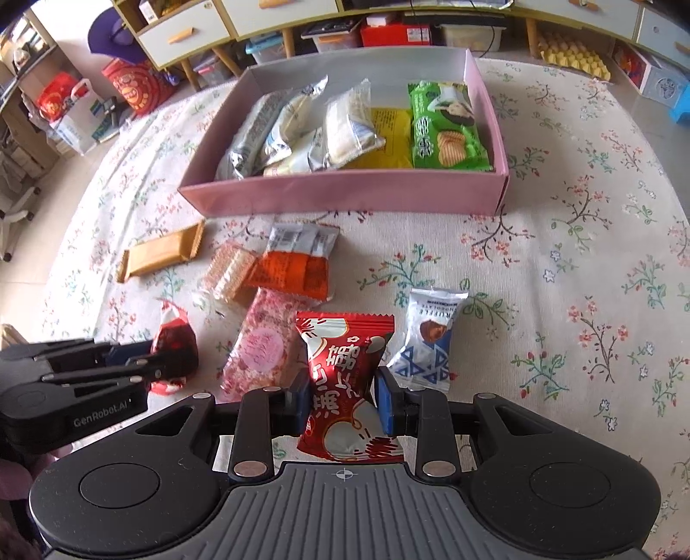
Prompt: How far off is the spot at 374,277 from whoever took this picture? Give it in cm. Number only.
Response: 21.6

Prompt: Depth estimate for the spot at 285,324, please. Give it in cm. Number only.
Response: 19.0

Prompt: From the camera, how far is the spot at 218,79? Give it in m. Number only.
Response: 1.009

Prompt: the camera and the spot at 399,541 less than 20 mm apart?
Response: No

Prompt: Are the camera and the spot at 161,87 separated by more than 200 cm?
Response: No

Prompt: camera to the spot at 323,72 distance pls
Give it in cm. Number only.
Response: 29.7

